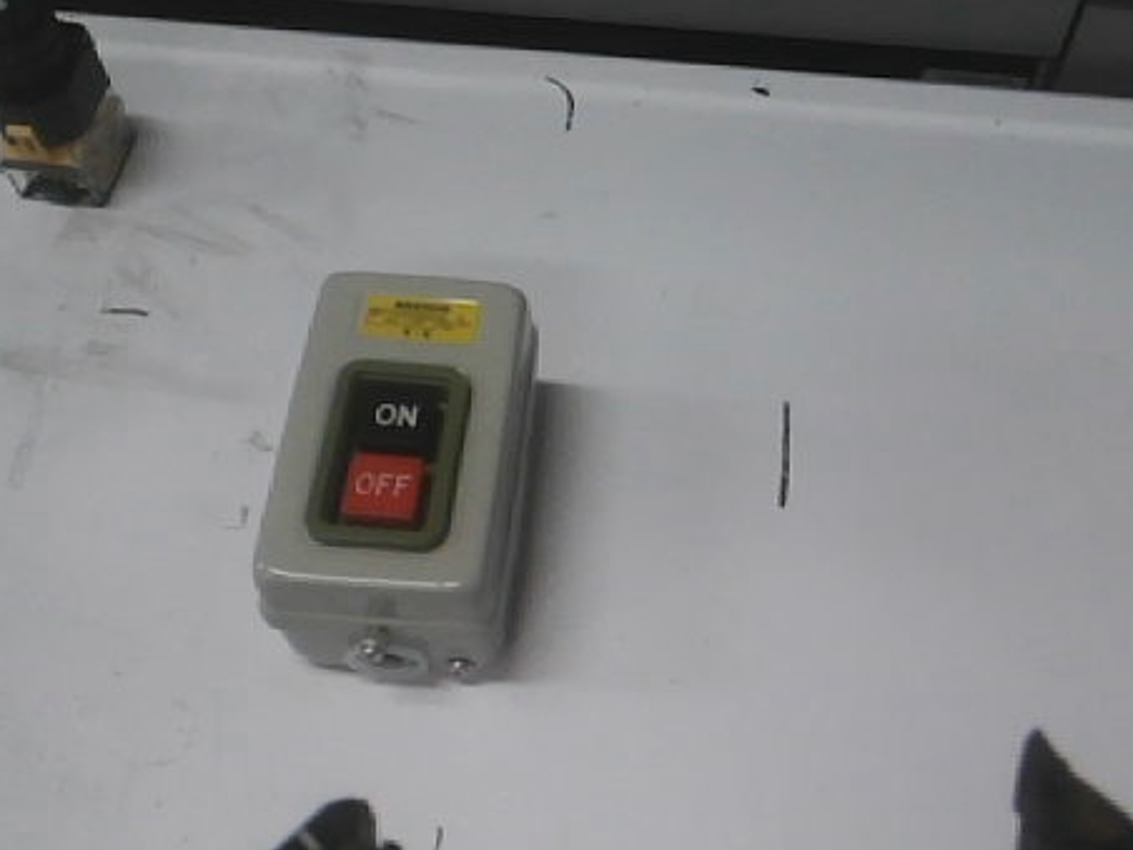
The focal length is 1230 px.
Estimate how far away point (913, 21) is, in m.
0.447
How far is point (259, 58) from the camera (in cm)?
44.3
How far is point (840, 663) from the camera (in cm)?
33.9
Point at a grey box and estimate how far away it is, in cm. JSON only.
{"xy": [397, 480], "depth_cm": 29.8}
